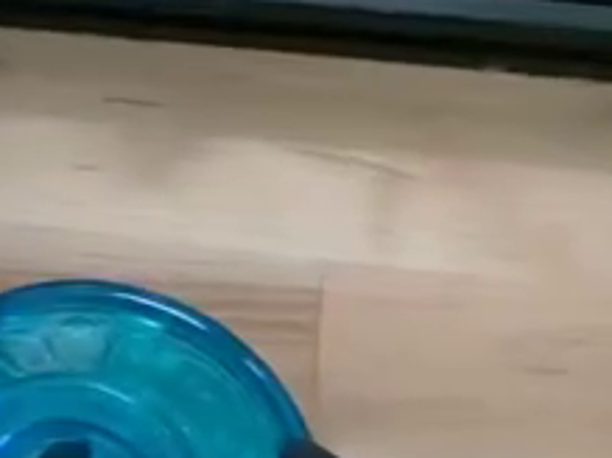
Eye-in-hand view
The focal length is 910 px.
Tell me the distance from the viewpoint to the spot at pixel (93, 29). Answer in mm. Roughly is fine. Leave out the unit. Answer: 226
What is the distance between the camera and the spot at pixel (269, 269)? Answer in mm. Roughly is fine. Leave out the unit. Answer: 212
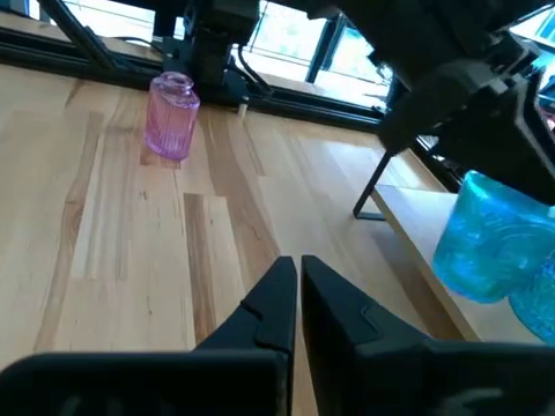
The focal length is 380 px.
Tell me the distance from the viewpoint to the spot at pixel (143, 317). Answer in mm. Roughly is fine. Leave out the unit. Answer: 260
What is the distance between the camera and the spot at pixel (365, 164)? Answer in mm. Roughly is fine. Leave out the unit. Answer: 568
